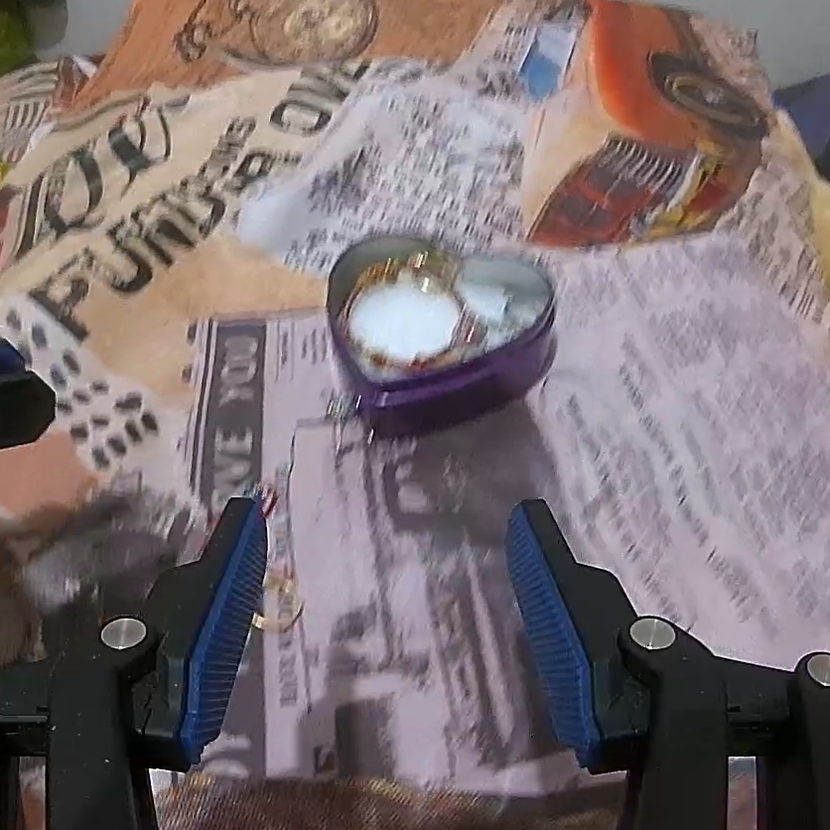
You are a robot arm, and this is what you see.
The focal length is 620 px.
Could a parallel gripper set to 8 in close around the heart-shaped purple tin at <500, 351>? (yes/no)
Yes
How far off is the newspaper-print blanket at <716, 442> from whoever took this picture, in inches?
8.9
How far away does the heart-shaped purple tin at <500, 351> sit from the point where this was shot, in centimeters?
23.5
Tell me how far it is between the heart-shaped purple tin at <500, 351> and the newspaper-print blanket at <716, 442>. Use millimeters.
100
